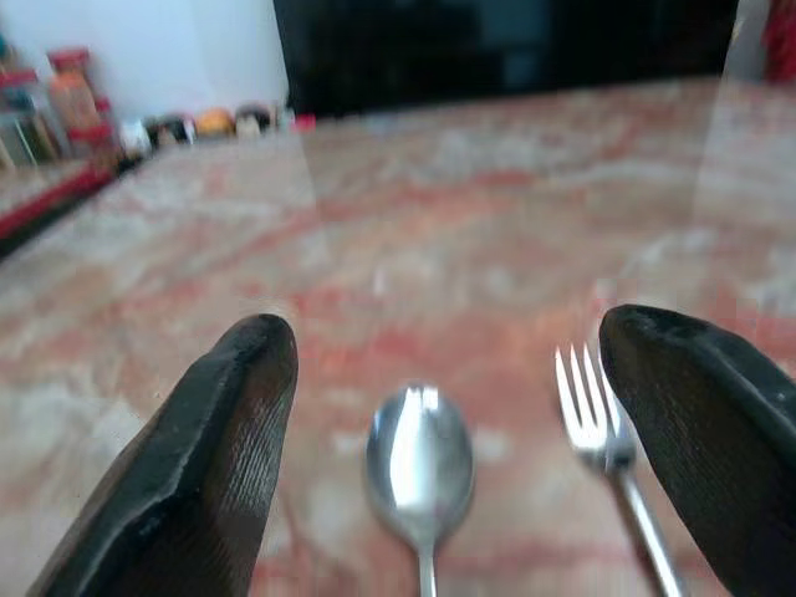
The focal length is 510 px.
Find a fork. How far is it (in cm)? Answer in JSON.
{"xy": [596, 412], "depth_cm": 20.7}
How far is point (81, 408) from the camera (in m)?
0.256
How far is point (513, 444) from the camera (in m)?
0.200
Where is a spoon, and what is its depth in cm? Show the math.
Location: (419, 464)
Edges: (366, 490), (473, 490)
Apparent size = 473 - 366 = 107 px
Physical size ≈ 3.8 cm
Distance = focal length × physical size / apparent size = 510 × 3.8 / 107 = 18.1 cm
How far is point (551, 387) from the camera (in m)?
0.226
